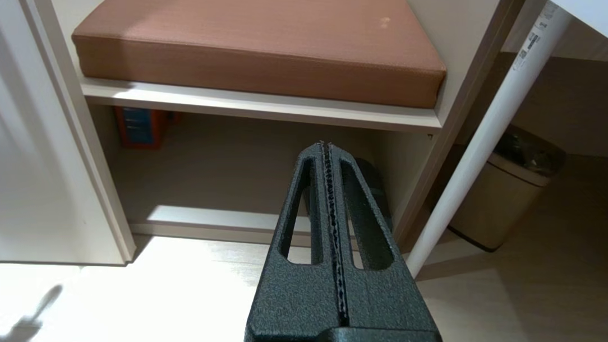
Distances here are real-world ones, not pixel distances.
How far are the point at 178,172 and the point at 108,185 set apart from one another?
0.983 ft

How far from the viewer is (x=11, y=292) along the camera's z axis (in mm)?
766

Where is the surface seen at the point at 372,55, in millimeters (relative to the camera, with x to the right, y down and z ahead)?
(122, -208, 663)

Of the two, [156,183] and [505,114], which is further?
[156,183]

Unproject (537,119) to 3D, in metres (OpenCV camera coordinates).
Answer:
(0.794, -0.175, 1.270)

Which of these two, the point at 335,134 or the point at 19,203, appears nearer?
the point at 19,203

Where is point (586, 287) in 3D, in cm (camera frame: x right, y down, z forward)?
(71.8, 29.7, 94.3)

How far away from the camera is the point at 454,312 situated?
0.857m

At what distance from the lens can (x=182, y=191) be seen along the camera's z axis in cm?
96.3

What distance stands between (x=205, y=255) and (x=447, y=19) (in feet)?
2.433

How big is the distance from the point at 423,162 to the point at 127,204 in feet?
2.372

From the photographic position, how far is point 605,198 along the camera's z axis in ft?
3.898

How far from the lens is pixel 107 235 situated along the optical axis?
774mm

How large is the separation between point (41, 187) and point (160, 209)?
0.290m

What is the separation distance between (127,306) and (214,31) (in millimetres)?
610

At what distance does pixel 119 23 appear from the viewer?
0.644m

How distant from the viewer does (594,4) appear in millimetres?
345

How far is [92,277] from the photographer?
81.7 cm

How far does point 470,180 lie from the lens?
25.90 inches

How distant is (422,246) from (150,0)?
2.520ft

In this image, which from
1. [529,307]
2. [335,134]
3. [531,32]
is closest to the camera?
[531,32]

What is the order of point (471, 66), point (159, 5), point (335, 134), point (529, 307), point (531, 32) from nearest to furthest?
point (531, 32), point (471, 66), point (159, 5), point (529, 307), point (335, 134)

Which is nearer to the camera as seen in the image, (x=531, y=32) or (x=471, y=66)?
(x=531, y=32)
